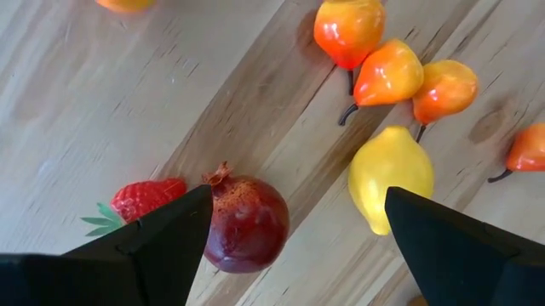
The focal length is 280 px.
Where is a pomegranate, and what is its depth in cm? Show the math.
Pixel: (248, 223)
Opposite edges: (245, 176), (246, 272)
Size in the image = √((246 − 245)² + (272 − 176)²) = 96 px
Physical size ≈ 4.5 cm
Depth = focal length × physical size / size in the image = 280 × 4.5 / 96 = 13.1 cm
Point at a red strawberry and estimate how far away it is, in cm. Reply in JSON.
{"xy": [149, 196], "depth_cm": 13.1}
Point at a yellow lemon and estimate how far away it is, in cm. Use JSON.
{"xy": [389, 177], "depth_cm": 13.8}
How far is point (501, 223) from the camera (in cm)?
21.3
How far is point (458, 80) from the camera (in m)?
0.142
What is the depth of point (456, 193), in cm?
19.6
